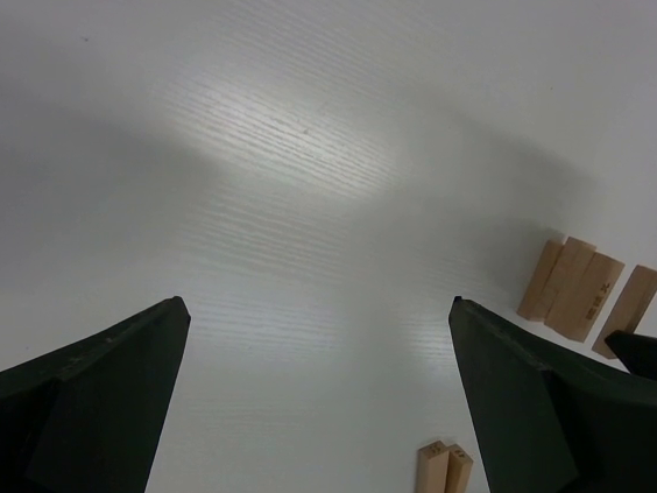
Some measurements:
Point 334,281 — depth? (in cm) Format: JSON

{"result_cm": 31.3}

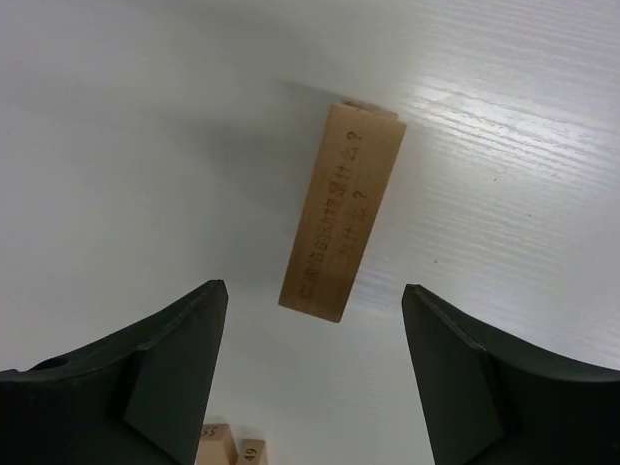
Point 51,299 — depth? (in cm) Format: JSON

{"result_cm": 25.3}

